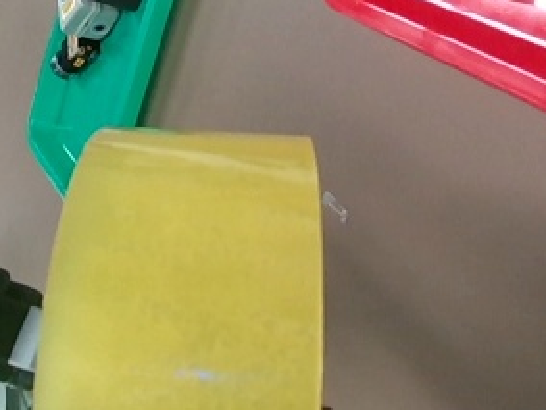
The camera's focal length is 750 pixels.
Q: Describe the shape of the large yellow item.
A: It is cylindrical, like a wide roll seen from the side.
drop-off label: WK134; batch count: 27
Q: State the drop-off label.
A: WK134
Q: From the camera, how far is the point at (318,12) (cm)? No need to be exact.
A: 53
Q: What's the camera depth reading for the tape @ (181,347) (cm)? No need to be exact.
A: 15
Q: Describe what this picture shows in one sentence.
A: A large roll of yellowish tape fills the lower left of a close-up view of a brown surface, with part of a green tray holding small items at the upper left and the edge of a red tray at the upper right.
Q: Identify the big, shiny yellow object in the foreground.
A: It looks like a wide roll of packing tape.
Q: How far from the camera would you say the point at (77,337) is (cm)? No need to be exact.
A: 14
